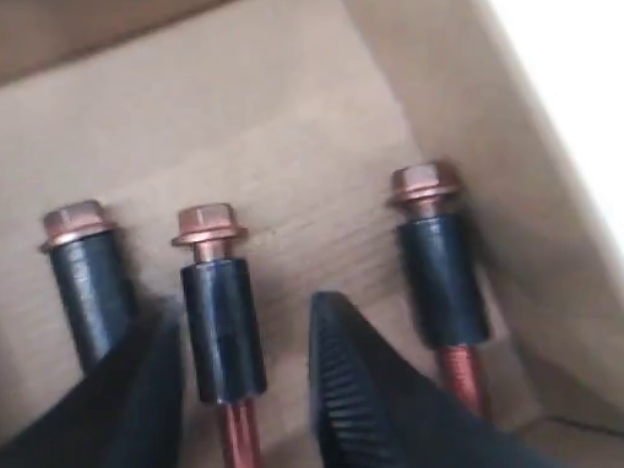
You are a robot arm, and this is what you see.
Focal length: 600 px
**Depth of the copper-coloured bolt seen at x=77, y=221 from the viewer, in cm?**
~14.2cm

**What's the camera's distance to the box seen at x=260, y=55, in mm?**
~174mm

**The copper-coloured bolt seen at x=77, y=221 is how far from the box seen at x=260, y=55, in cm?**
~7.1cm

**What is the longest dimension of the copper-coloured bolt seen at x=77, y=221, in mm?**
~15mm

